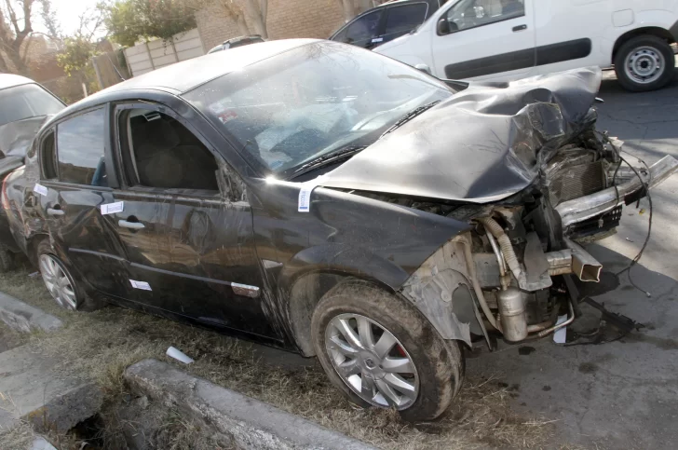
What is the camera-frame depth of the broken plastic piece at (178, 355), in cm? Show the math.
Edge pixels: (167, 349), (192, 363)
True size across the line of sight: about 18.9 cm
Size in pixels = sqrt((192 - 167)^2 + (363 - 349)^2) = 29 px
Focal length: about 570 px
Distance from the camera = focal length * true size / size in pixels = 570 * 18.9 / 29 = 371.5 cm
